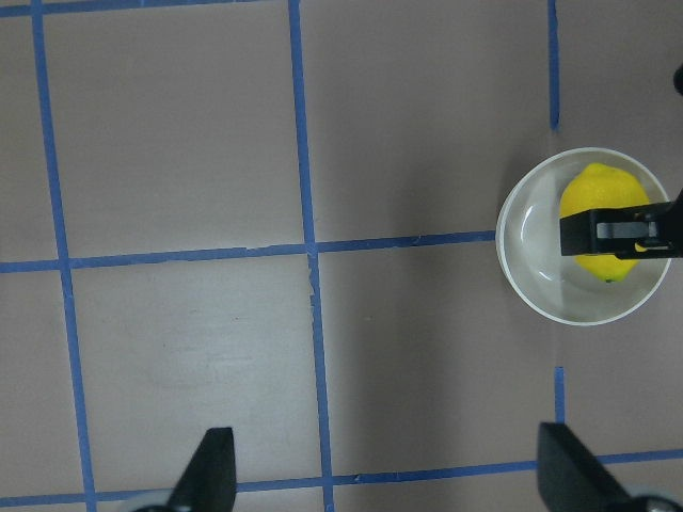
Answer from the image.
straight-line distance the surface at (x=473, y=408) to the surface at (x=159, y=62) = 18.0 in
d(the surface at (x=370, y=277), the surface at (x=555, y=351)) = 8.0 in
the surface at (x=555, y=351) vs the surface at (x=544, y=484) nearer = The surface at (x=544, y=484)
